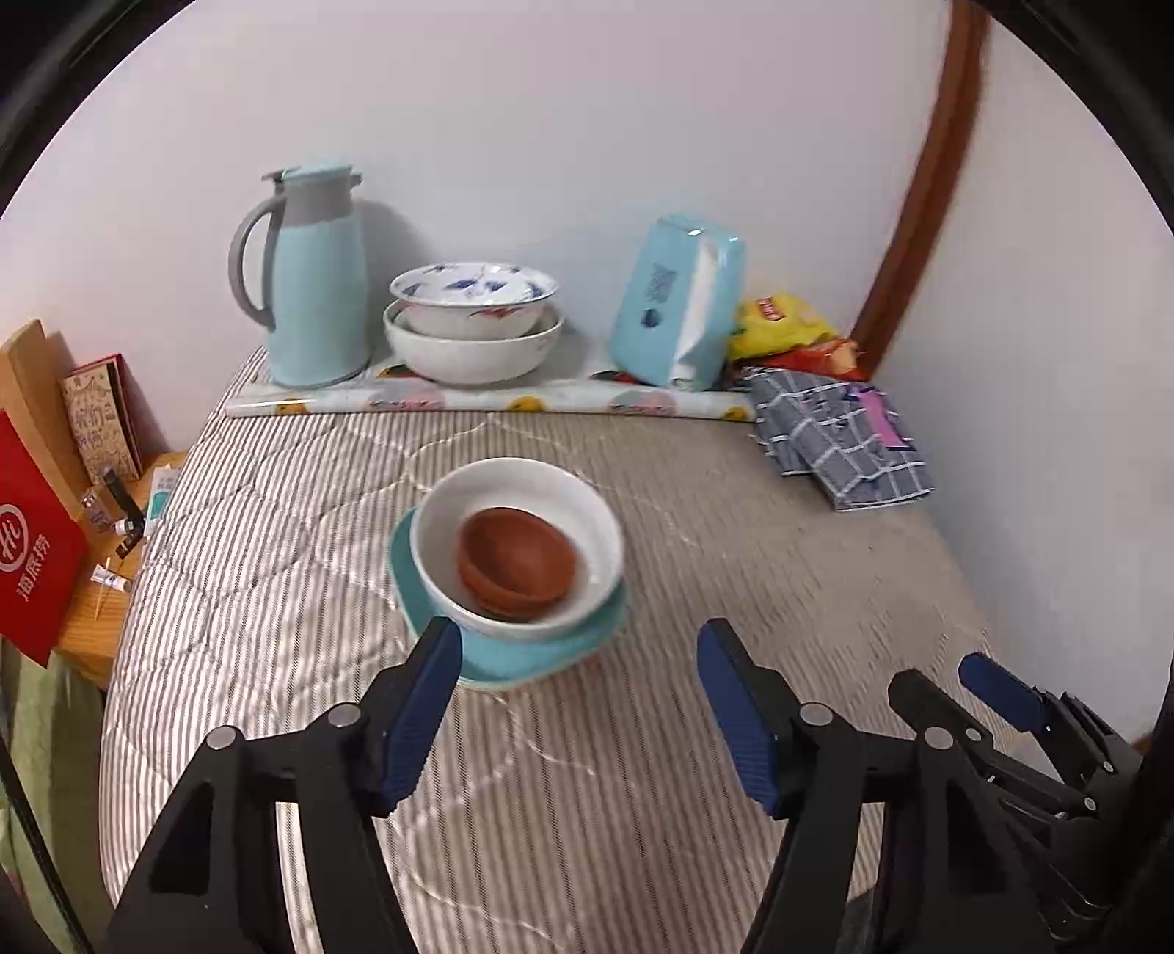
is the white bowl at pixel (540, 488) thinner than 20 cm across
yes

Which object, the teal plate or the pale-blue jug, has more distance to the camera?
the pale-blue jug

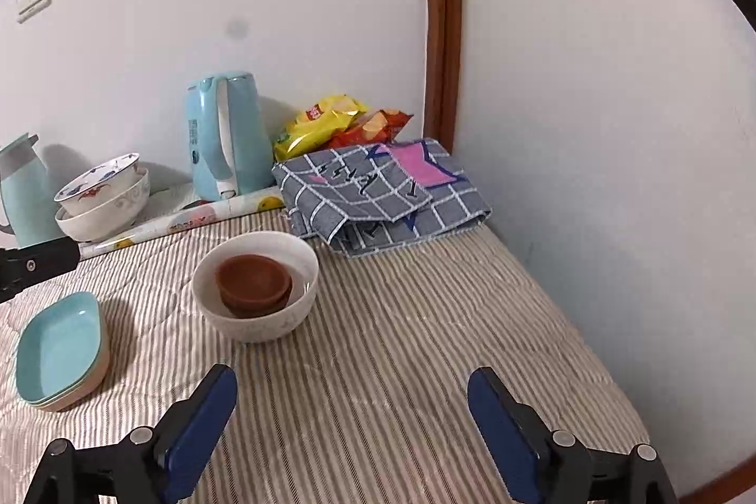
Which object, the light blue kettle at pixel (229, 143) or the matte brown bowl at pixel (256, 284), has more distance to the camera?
the light blue kettle

